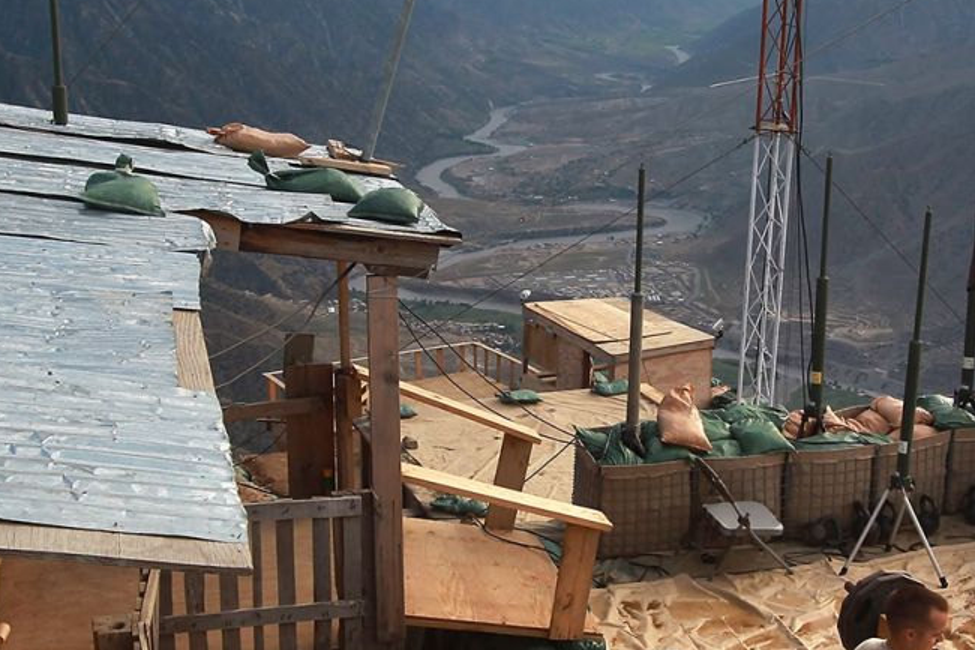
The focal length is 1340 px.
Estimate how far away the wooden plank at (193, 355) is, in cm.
599.6
